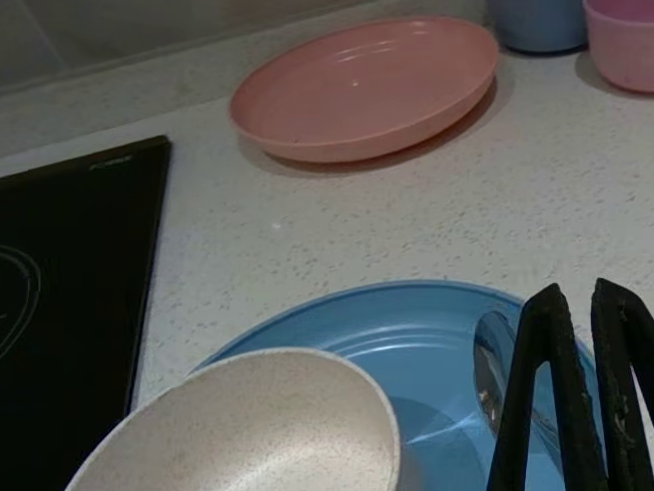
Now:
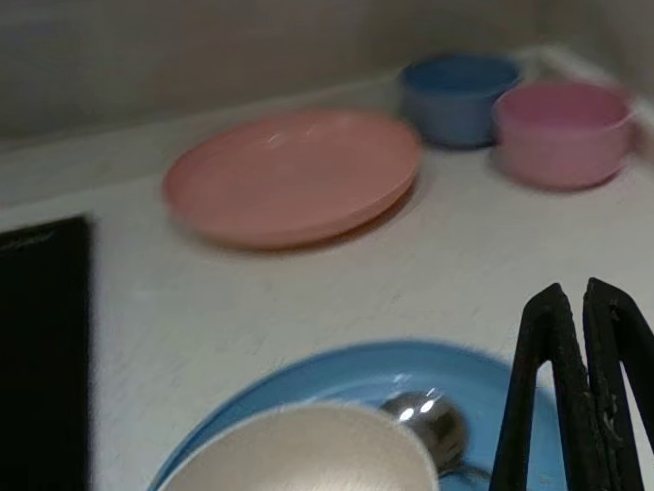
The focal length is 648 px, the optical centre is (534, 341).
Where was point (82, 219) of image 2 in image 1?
[165, 138]
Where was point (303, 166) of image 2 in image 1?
[377, 78]
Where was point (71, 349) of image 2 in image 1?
[131, 270]
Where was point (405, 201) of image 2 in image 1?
[481, 112]
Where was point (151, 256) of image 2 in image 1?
[219, 176]
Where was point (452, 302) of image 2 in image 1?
[520, 222]
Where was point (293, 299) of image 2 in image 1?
[351, 219]
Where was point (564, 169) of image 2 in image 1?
out of view
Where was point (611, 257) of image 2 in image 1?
out of view
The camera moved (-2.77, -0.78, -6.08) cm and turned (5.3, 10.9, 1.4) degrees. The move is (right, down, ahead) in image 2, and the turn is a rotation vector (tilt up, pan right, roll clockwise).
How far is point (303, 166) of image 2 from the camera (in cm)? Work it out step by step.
Match in image 1: (377, 78)
Lens distortion: small
Corrected for the turn = (377, 78) rotated by (-5.3, -10.9, -1.4) degrees = (240, 136)
Disparity in x = 240 - 303 = -63 px
Pixels from centre = 240 - 534 = -294 px
Depth = (focal length · move right - pixels from centre · move ahead) / disparity = (648 · (-2.77) - (-294) · (-6.08)) / (-63) = (-1794.96 - 1787.52) / (-63) = -3582.48 / (-63) = 56.9 cm
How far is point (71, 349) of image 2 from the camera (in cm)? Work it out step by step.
Match in image 1: (131, 270)
Lens distortion: small
Corrected for the turn = (131, 270) rotated by (-5.3, -10.9, -1.4) degrees = (-64, 337)
Disparity in x = -64 - 71 = -135 px
Pixels from centre = -64 - 534 = -598 px
Depth = (focal length · move right - pixels from centre · move ahead) / disparity = (648 · (-2.77) - (-598) · (-6.08)) / (-135) = (-1794.96 - 3635.84) / (-135) = -5430.8 / (-135) = 40.2 cm
